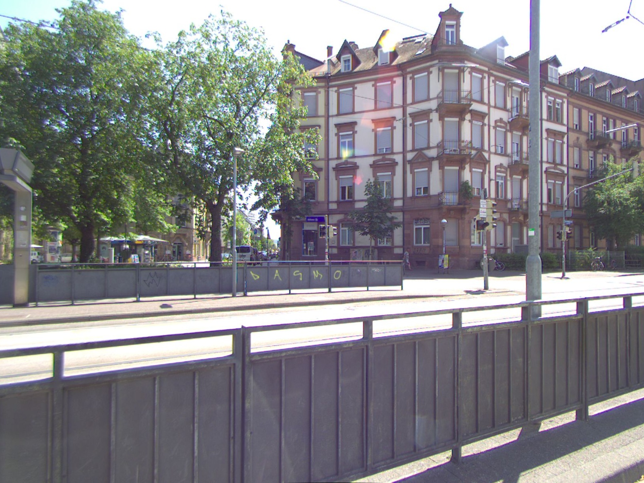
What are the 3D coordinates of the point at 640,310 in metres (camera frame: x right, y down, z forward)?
(3.06, 0.64, 3.69)

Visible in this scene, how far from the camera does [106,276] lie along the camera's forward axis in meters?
10.2

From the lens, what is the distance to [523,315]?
341 inches

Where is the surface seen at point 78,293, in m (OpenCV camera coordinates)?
(-5.94, 1.22, 9.90)

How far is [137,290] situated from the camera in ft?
34.5

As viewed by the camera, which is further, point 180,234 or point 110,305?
point 180,234

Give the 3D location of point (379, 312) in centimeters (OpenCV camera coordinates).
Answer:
(133, 156, 903)

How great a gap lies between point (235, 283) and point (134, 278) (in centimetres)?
265

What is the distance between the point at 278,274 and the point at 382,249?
21.1m

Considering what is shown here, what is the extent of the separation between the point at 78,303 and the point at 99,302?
433 millimetres

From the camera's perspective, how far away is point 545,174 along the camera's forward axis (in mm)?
34718

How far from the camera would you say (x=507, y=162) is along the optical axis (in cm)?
3223

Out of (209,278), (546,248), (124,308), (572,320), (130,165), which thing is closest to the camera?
(572,320)

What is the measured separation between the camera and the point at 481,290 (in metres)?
13.7

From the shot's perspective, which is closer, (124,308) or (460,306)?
(124,308)

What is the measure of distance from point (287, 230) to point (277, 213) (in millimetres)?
5368

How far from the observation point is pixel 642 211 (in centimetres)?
3319

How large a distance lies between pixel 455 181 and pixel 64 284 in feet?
87.5

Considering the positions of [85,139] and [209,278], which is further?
[85,139]

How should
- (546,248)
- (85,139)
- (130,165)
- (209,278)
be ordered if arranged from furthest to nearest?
1. (546,248)
2. (130,165)
3. (85,139)
4. (209,278)

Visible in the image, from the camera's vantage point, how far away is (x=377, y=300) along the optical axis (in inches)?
441

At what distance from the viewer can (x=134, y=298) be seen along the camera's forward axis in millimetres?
10306

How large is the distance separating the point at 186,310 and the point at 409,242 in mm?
24176
